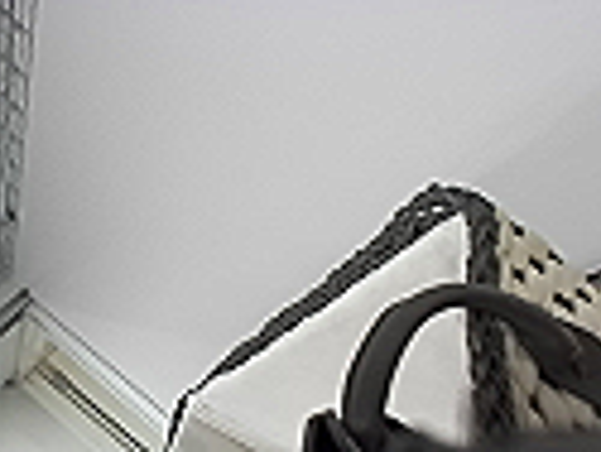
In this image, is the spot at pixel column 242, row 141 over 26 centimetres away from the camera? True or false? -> True
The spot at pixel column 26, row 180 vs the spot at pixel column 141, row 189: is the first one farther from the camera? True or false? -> True
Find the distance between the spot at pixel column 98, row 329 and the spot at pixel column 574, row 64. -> 137.7 centimetres
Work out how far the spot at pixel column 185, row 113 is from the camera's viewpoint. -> 63.2 centimetres
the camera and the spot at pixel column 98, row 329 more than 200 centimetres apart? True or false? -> False
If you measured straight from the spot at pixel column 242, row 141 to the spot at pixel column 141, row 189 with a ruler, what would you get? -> 28.4 centimetres
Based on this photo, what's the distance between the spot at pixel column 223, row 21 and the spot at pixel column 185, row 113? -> 16.3 centimetres
